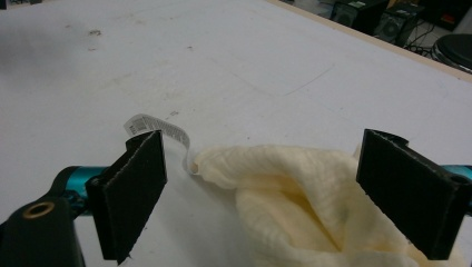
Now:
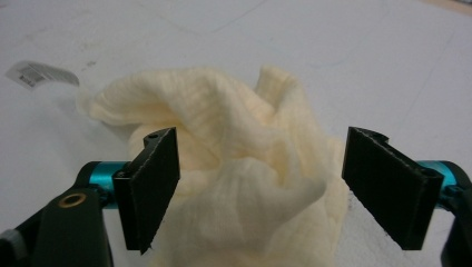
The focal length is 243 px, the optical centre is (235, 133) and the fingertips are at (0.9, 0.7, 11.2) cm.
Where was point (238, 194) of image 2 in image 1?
out of view
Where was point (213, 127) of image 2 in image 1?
[337, 208]
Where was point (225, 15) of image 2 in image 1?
[293, 79]
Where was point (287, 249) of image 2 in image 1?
out of view
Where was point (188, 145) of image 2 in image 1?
[296, 217]
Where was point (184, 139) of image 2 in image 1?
[291, 210]
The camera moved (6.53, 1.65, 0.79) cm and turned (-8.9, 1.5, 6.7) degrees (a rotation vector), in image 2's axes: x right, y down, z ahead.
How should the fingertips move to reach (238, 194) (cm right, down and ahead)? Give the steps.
Match in image 1: out of view, so can't triangulate
Depth ≈ 9.5 cm
Right of the camera = (x - centre x) · depth / focal length = (238 - 235) · 9.5 / 243 = 0.1 cm
Down from the camera = (y - centre y) · depth / focal length = (194 - 133) · 9.5 / 243 = 2.4 cm
Offset = (right, down, depth) - fingertips = (0.1, 2.4, 9.5) - (0.9, 0.7, 11.2) = (-0.8, 1.7, -1.7) cm
Is that point where the fingertips would close? maybe
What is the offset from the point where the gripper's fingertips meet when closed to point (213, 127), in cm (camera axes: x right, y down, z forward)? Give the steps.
Match in image 1: (337, 208)
Lens distortion: small
With the camera's turn undone = (337, 208) rotated by (8.9, -1.5, -6.7) degrees = (332, 156)
Shift in x = 332 - 213 = 119 px
Pixels from centre = 332 - 235 = 97 px
Depth = (focal length · move right - pixels from centre · move ahead) / shift = (243 · 6.53 - 97 · 0.79) / 119 = (1586.79 - 76.63) / 119 = 1510.16 / 119 = 12.7 cm
Right of the camera = (x - centre x) · depth / focal length = (213 - 235) · 12.7 / 243 = -1.1 cm
Down from the camera = (y - centre y) · depth / focal length = (127 - 133) · 12.7 / 243 = -0.3 cm
Offset = (right, down, depth) - fingertips = (-1.1, -0.3, 12.7) - (0.9, 0.7, 11.2) = (-2.0, -1.0, 1.5) cm
Is that point where the fingertips would close? no
